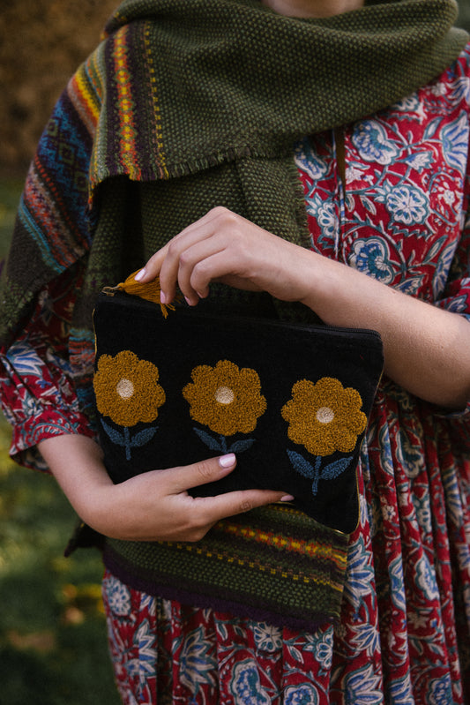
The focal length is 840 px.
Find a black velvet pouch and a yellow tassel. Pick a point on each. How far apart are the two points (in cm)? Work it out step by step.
Black velvet pouch: at (236, 399), depth ≈ 71.8 cm
Yellow tassel: at (142, 291), depth ≈ 71.6 cm
Offset in the image plane ≈ 12.1 cm
Depth offset = 71.8 − 71.6 = 0.2 cm
Straight-line distance = √(offset in the image plane² + depth offset²) = √(12.1² + 0.2²) = 12.1 cm
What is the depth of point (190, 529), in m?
0.74
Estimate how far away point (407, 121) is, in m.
0.78
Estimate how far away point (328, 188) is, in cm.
76.4
